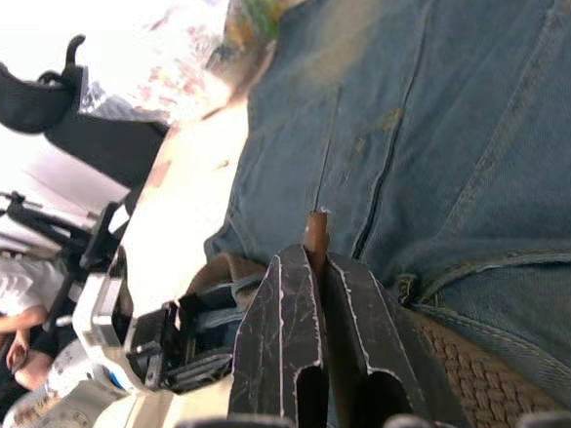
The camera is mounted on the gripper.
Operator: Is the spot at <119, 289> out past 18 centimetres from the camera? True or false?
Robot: true
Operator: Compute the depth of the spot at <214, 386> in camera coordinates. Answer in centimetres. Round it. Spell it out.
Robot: twenty-nine centimetres
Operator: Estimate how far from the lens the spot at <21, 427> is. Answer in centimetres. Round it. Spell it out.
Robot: twenty-nine centimetres
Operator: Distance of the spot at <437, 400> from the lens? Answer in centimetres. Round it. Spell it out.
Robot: six centimetres
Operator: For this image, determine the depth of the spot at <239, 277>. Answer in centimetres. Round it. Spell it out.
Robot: twenty-seven centimetres
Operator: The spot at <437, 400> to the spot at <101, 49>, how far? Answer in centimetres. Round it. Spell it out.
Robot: sixty-seven centimetres
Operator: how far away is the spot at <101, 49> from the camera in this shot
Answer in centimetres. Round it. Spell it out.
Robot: fifty-eight centimetres
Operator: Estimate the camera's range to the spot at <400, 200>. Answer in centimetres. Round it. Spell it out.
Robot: twenty-three centimetres
